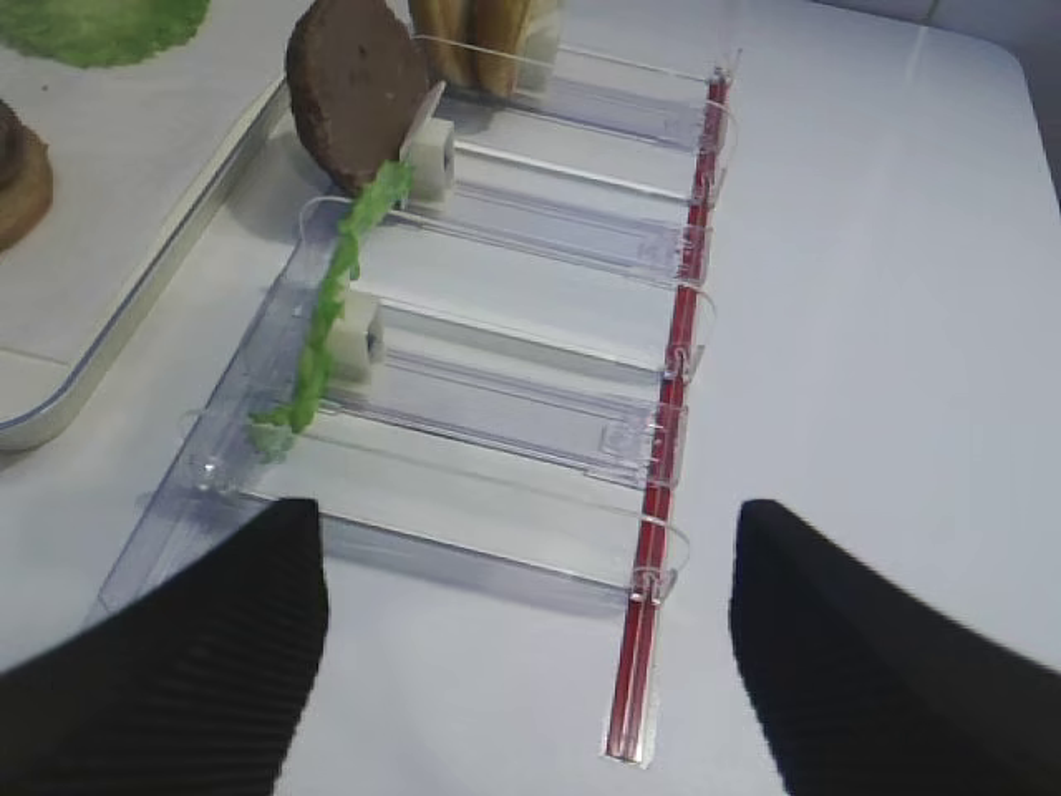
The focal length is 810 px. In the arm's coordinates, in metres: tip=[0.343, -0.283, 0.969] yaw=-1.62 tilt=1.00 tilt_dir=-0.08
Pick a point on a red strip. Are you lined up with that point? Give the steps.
Red strip: at (642, 614)
Spot straight below the gripper: (499, 763)
Offset right in the picture ≈ 0.051 m
Offset up in the picture ≈ 0.050 m
Picture right, in the arm's axes = (cos(yaw), sin(yaw)) = (cos(-1.62), sin(-1.62)) = (-0.049, -0.999)
Picture up, in the arm's axes = (-sin(yaw), cos(yaw)) = (0.999, -0.049)
Move = offset right * picture right + offset up * picture up = 0.051 * (-0.049, -0.999) + 0.050 * (0.999, -0.049) = (0.047, -0.053) m
New position = tip + move = (0.343, -0.283) + (0.047, -0.053) = (0.390, -0.336) m
Length of the move = sqrt(0.047^2 + (-0.053)^2) = 0.071 m
Lined up (within 0.02 m)? 0.071 >= 0.02, so no
